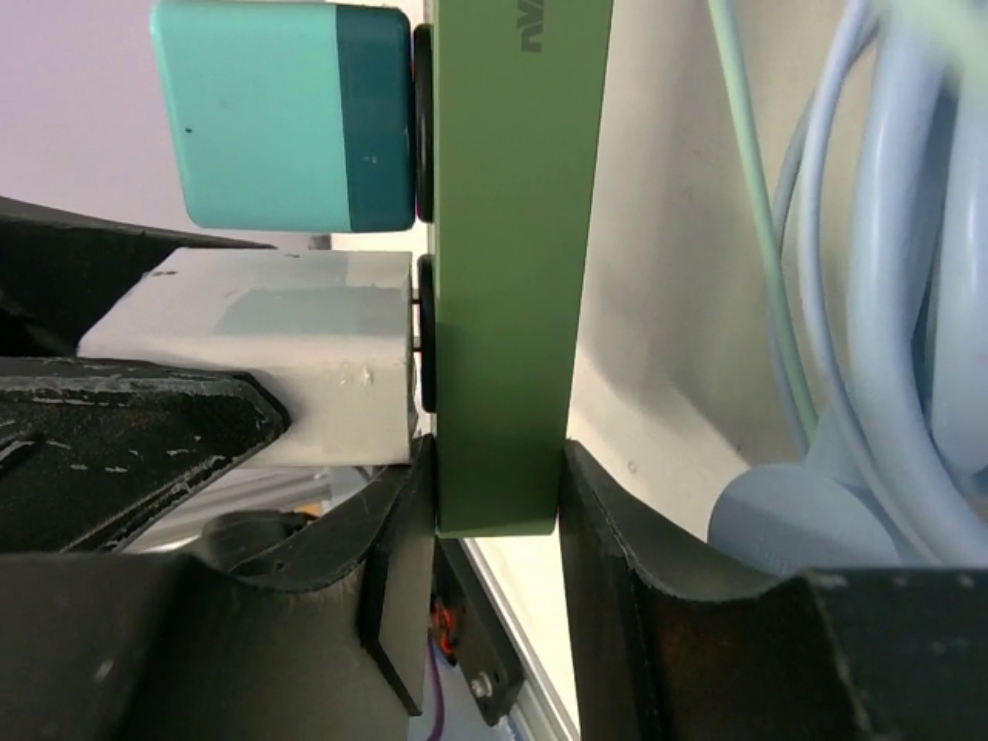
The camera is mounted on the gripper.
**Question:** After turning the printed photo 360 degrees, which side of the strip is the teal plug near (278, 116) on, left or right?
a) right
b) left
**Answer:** b

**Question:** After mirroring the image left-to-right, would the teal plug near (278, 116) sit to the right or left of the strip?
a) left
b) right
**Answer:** b

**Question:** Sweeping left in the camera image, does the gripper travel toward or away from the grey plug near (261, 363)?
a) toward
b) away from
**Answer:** a

